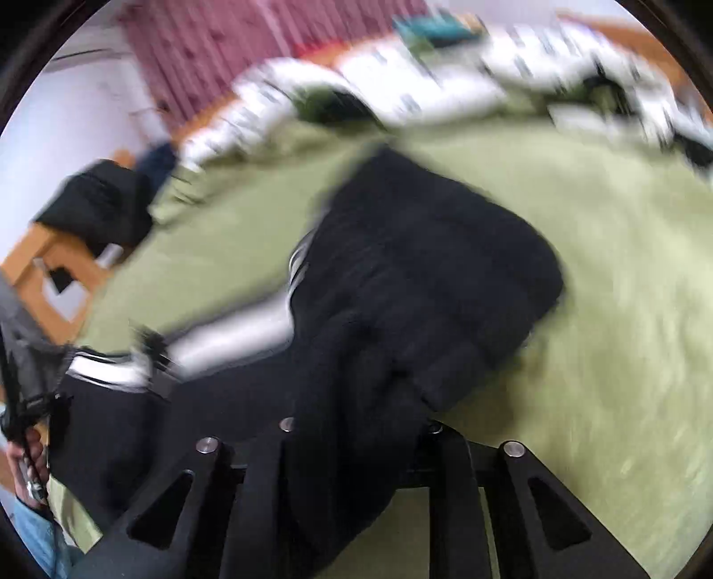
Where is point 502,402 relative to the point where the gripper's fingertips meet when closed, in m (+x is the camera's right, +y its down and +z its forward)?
(0.081, 0.022, 0.009)

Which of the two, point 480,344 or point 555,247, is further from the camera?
point 555,247

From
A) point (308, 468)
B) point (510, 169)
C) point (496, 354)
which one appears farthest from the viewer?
point (510, 169)

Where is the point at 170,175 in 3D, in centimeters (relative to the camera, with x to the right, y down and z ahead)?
(-74.3, -49.6, 79.1)

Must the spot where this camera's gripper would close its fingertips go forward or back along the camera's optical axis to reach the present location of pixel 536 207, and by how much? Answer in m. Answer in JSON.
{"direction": "forward", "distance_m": 0.108}

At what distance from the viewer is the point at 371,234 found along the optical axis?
0.12 metres

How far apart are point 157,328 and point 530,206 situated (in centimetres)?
50.7

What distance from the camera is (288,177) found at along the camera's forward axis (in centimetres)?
52.5

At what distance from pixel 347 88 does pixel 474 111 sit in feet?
0.94

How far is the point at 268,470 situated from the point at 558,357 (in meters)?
0.17

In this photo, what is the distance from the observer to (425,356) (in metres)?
0.09

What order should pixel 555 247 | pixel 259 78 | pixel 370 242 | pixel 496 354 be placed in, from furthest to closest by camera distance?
pixel 259 78 → pixel 555 247 → pixel 370 242 → pixel 496 354

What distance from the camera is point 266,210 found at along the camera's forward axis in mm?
439

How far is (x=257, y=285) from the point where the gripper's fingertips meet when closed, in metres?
0.21

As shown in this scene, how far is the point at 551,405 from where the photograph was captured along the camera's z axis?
0.12 meters

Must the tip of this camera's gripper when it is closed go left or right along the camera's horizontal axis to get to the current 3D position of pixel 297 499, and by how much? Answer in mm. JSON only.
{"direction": "left", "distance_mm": 18}

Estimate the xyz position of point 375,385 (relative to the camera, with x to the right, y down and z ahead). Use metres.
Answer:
(0.005, 0.028, 0.089)

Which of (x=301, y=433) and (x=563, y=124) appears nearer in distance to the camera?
(x=301, y=433)

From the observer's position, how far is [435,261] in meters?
0.11

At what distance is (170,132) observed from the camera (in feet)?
5.60

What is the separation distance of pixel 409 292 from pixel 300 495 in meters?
0.08

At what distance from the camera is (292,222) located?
14.55 inches

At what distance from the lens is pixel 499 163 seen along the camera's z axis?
1.056 ft

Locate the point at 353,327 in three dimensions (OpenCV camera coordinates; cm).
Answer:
(-0.3, 0.9, 10.2)

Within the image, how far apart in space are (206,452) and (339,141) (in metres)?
0.64

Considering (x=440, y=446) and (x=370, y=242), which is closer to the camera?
(x=440, y=446)

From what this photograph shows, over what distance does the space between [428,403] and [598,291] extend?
0.18 meters
